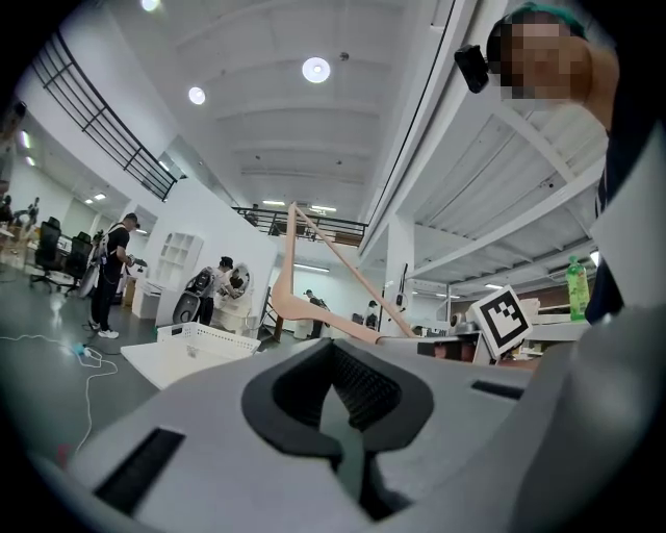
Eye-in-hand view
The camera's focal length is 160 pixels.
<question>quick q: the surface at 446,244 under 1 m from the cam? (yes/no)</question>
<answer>no</answer>
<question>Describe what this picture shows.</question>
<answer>A wide-angle view over a gripper shows an orange-pink clothes hanger, a white basket, a black-and-white marker, a green bottle and several people in a large indoor workspace.</answer>
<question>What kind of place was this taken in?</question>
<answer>It was taken in a large, high-ceilinged indoor workspace with white walls and a railed upper level.</answer>
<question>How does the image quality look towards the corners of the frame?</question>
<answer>The corners fade to black, as is typical of a very wide fisheye lens.</answer>
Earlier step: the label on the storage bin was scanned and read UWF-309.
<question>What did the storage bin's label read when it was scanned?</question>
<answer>UWF-309</answer>
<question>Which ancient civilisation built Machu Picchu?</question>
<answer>The Inca</answer>
